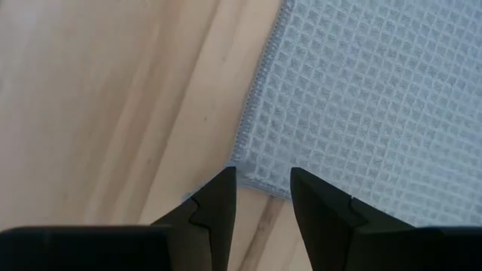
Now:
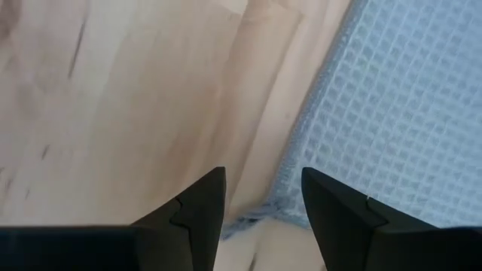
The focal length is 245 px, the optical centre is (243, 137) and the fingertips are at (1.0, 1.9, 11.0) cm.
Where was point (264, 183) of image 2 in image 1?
[222, 146]
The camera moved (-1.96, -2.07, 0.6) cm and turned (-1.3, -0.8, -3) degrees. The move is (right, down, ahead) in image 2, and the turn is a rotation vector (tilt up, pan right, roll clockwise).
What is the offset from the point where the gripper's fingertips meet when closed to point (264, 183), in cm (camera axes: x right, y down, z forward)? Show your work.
In image 1: (222, 146)
Lens distortion: small
Corrected for the turn = (222, 146) rotated by (1.3, 0.8, 3) degrees = (225, 139)
Parallax in y = 139 - 183 = -44 px
Pixels from centre = 139 - 137 = 2 px
Depth = (focal length × move down - pixels from centre × move ahead) / parallax = (245 × (-2.07) - 2 × 0.6) / (-44) = (-507.15 - 1.2) / (-44) = -508.35 / (-44) = 11.6 cm
Right of the camera = (x - centre x) × depth / focal length = (264 - 243) × 11.6 / 245 = 1.0 cm
Down from the camera = (y - centre y) × depth / focal length = (183 - 137) × 11.6 / 245 = 2.2 cm
Offset = (right, down, depth) - fingertips = (1.0, 2.2, 11.6) - (1.0, 1.9, 11.0) = (0.0, 0.3, 0.6) cm
Would the fingertips close on that exact spot? yes
